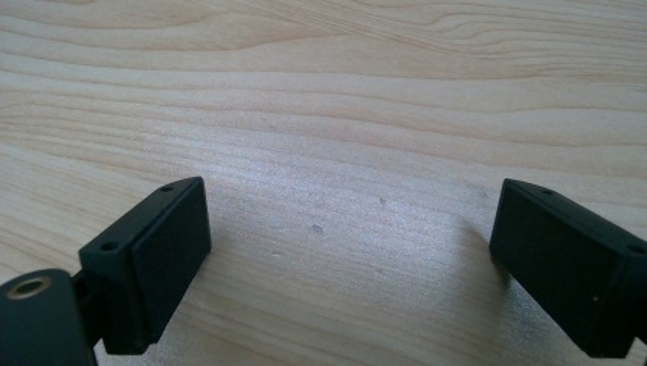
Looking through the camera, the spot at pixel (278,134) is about 4.6 inches away.
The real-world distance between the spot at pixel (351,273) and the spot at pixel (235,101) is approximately 2.9 inches.
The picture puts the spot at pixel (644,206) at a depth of 4.1 inches.
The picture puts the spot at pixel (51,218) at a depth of 4.0 inches.
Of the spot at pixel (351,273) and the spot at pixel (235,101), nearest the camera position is the spot at pixel (351,273).
